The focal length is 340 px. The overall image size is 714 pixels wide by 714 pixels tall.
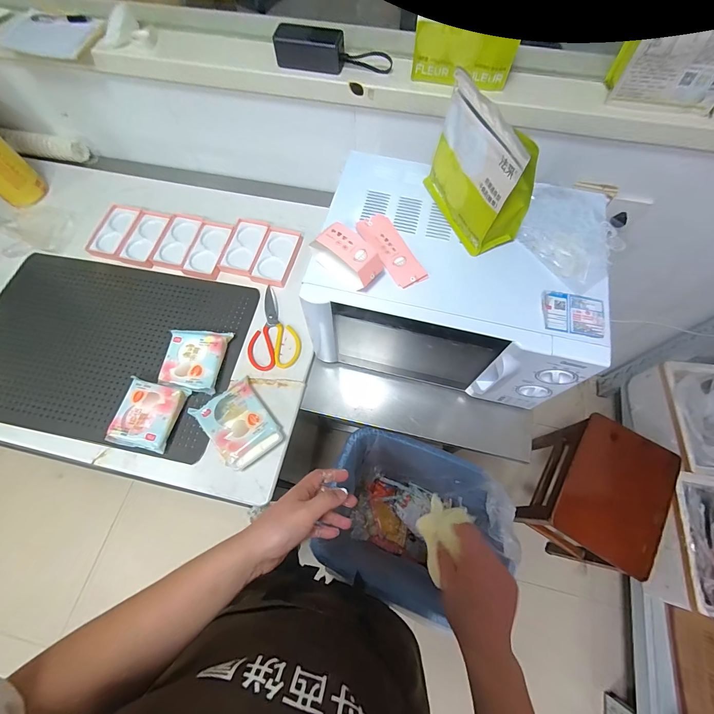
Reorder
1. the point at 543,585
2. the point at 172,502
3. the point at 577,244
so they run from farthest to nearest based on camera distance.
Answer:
1. the point at 172,502
2. the point at 543,585
3. the point at 577,244

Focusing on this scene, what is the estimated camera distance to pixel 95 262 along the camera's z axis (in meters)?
0.869

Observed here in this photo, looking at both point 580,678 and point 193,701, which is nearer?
point 193,701

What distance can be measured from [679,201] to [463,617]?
1029mm

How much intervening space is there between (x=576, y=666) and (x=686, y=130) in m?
1.609

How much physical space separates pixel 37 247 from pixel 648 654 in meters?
2.044

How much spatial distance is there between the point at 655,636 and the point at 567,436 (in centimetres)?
62.5

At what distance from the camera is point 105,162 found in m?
1.052

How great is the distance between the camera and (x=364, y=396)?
73.3 cm

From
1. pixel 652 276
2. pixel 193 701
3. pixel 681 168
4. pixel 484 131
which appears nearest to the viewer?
pixel 193 701

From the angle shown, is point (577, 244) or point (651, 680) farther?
point (651, 680)

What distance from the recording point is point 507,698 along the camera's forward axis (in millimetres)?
340

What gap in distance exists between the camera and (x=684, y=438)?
3.508 feet

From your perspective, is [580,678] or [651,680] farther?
[580,678]

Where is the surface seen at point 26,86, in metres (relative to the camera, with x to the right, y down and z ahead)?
(-0.844, -0.690, 0.880)

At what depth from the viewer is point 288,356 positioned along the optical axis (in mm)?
736

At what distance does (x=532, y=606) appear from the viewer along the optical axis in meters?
1.307

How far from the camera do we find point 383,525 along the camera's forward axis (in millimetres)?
1328

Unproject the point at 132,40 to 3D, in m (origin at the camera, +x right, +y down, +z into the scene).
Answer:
(-0.469, -0.660, 0.719)

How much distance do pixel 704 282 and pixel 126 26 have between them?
1564 millimetres

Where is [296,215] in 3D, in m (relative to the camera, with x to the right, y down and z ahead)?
(-0.155, -0.360, 0.877)

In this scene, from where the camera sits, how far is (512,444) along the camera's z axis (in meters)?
0.703

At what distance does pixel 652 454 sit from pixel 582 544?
0.326 m
